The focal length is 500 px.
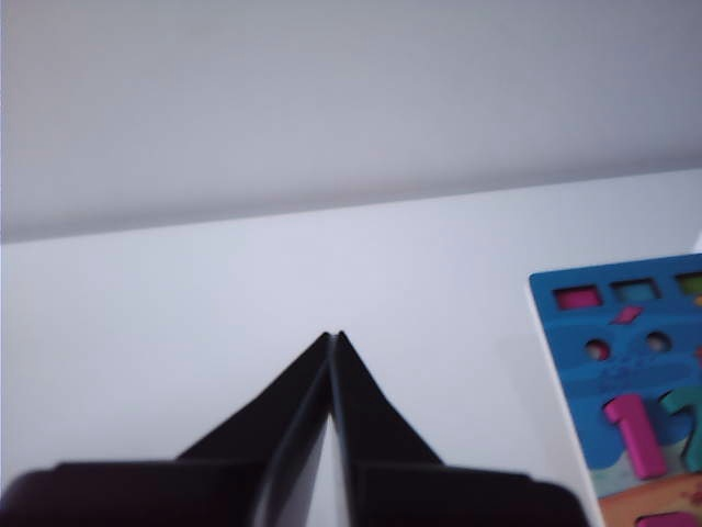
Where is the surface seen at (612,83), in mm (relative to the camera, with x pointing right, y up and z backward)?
(265, 190, -525)

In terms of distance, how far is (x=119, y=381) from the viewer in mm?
418

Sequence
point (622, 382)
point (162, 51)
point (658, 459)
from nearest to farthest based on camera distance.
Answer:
1. point (658, 459)
2. point (622, 382)
3. point (162, 51)

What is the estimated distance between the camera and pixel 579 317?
0.274m

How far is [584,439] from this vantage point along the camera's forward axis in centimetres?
24.6

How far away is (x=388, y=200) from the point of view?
1.898 ft

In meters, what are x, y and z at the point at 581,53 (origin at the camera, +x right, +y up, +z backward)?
(0.220, 0.210, -0.497)

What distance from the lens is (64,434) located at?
1.283 feet

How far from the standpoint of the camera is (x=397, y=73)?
18.83 inches

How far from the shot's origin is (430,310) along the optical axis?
459mm

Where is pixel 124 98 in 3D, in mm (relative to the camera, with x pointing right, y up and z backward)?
(-215, 152, -456)

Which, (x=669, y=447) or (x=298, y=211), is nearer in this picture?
(x=669, y=447)

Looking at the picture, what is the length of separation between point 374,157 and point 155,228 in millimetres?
250

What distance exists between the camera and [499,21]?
463 millimetres

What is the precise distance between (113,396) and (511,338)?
0.338 metres

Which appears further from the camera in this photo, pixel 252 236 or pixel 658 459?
pixel 252 236

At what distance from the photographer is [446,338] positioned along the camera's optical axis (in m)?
0.438

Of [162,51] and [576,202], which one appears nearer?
[162,51]

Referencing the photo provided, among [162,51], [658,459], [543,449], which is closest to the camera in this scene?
[658,459]

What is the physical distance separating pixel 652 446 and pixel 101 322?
0.437 meters

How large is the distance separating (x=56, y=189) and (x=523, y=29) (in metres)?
0.486

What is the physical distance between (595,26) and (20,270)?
0.616 meters

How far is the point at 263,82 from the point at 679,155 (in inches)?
19.41
